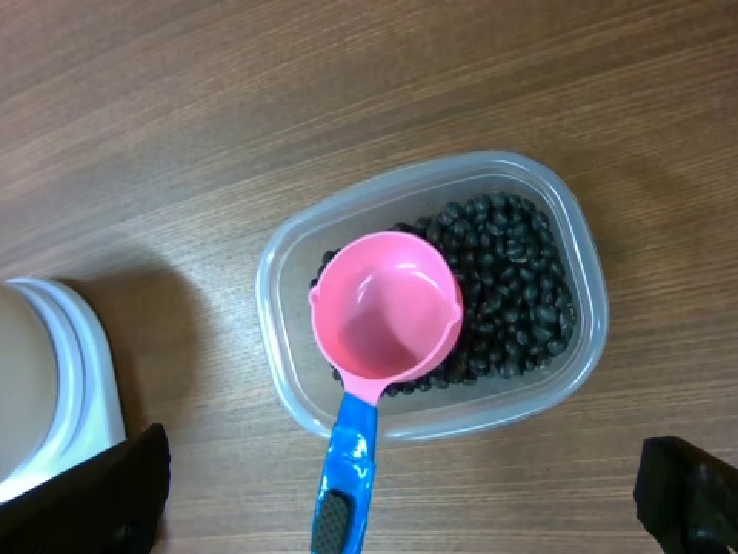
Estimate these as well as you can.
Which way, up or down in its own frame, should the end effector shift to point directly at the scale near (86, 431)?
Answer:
down
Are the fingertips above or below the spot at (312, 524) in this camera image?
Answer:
above
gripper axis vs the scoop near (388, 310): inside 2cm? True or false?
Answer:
false
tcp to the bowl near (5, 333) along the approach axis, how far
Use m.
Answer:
~0.181m
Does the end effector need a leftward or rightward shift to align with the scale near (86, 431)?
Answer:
left
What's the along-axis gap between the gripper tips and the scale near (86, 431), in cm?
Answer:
~19.6cm
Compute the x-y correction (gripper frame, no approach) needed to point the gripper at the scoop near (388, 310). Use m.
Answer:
left 0.014m, down 0.056m
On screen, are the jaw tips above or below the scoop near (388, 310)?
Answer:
below
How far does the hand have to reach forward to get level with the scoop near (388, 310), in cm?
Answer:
~16.2cm
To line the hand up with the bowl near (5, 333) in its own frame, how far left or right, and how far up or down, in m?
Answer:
left 0.244m, down 0.083m
